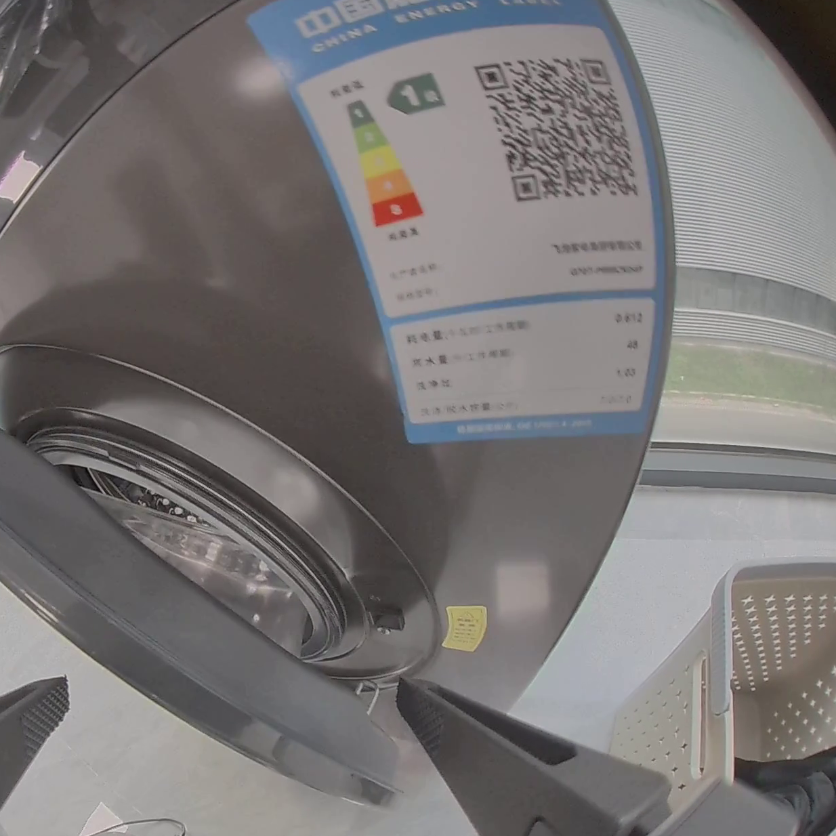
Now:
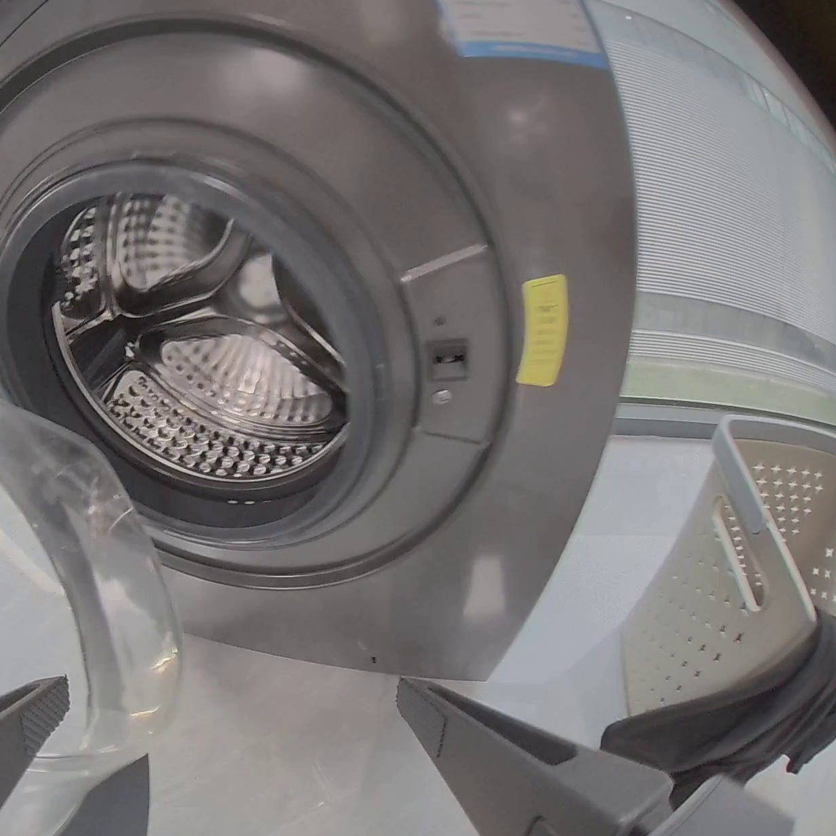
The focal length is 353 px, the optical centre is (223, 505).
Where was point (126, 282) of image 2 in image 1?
hidden
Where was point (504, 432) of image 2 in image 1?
[437, 658]
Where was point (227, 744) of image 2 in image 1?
[246, 777]
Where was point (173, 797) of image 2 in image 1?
[200, 815]
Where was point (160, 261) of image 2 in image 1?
hidden
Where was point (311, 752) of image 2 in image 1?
[314, 792]
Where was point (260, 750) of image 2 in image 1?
[273, 785]
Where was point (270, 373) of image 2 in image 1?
hidden
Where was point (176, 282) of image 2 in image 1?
hidden
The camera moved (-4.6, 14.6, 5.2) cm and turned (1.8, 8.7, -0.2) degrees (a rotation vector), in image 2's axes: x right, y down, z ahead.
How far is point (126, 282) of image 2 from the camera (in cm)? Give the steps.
In image 1: hidden, so can't triangulate
Depth ≈ 49.8 cm
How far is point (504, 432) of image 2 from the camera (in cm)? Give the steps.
In image 1: (437, 658)
Lens distortion: too large to triangulate
Depth ≈ 15.9 cm
